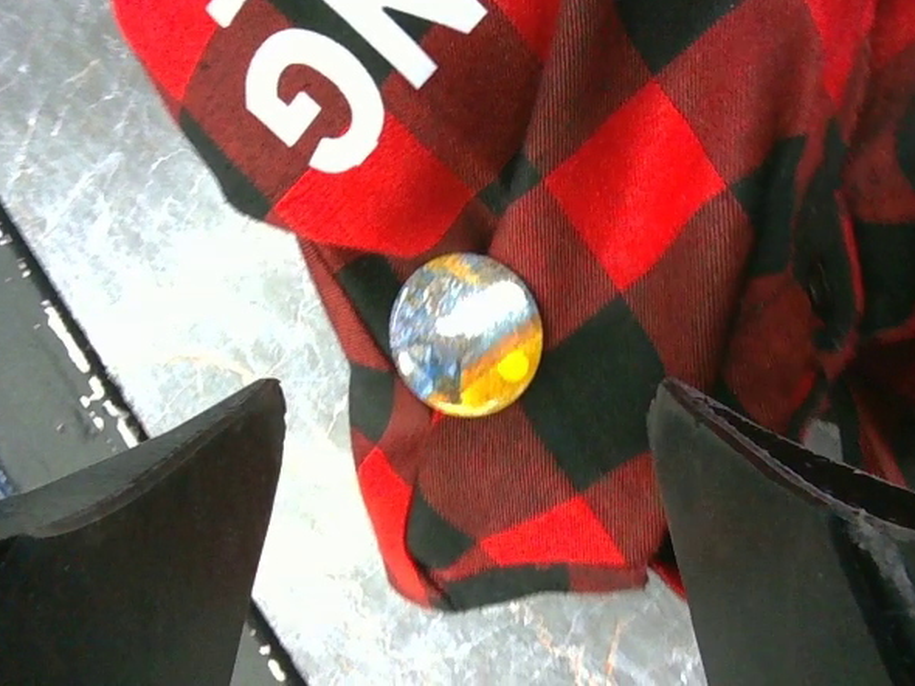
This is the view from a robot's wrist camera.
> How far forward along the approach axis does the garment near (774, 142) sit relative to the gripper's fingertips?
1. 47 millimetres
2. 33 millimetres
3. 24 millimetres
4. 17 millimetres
1.
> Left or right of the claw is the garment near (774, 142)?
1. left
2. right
2.
